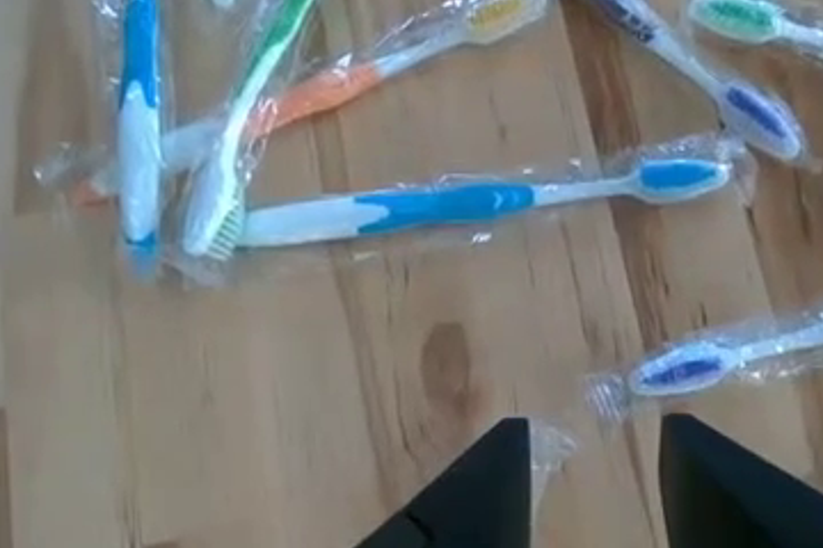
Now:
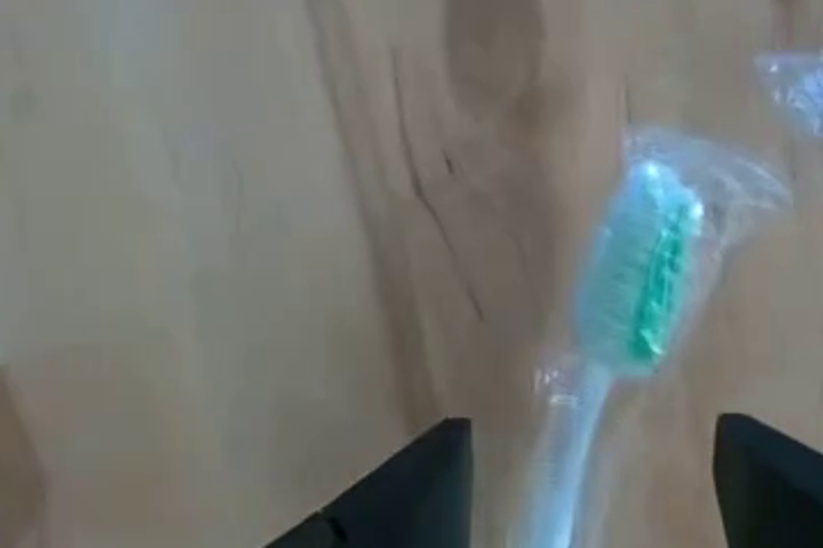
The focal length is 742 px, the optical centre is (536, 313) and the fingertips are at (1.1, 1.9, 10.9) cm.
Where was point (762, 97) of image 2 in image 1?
[581, 394]
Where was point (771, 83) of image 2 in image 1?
[585, 387]
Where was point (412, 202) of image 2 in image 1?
[403, 452]
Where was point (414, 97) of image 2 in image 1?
[406, 397]
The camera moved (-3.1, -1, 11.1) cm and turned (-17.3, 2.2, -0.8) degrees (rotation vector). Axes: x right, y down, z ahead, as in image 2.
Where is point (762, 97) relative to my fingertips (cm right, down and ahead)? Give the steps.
In image 1: (581, 394)
Lens distortion: small
With the camera's turn undone = (581, 394) rotated by (17.3, -2.2, 0.8) degrees = (553, 168)
Disparity in x = 553 - 762 = -209 px
Pixels from centre = 553 - 536 = 17 px
Depth = (focal length * move right - pixels from centre * move ahead) / disparity = (742 * (-3.1) - 17 * 11.1) / (-209) = (-2300.2 - 188.7) / (-209) = -2488.9 / (-209) = 11.9 cm
Right of the camera = (x - centre x) * depth / focal length = (762 - 536) * 11.9 / 742 = 3.6 cm
Down from the camera = (y - centre y) * depth / focal length = (97 - 313) * 11.9 / 742 = -3.5 cm
From the fingertips = (right, down, depth) - fingertips = (3.6, -3.5, 11.9) - (1.1, 1.9, 10.9) = (2.5, -5.4, 1.0) cm
Between the fingers? no
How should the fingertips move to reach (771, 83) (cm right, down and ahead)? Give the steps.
In image 1: (585, 387)
Lens distortion: small
With the camera's turn undone = (585, 387) rotated by (17.3, -2.2, 0.8) degrees = (557, 161)
Disparity in x = 557 - 771 = -214 px
Pixels from centre = 557 - 536 = 21 px
Depth = (focal length * move right - pixels from centre * move ahead) / disparity = (742 * (-3.1) - 21 * 11.1) / (-214) = (-2300.2 - 233.1) / (-214) = -2533.3 / (-214) = 11.8 cm
Right of the camera = (x - centre x) * depth / focal length = (771 - 536) * 11.8 / 742 = 3.7 cm
Down from the camera = (y - centre y) * depth / focal length = (83 - 313) * 11.8 / 742 = -3.7 cm
From the fingertips = (right, down, depth) - fingertips = (3.7, -3.7, 11.8) - (1.1, 1.9, 10.9) = (2.6, -5.6, 0.9) cm
Between the fingers? no
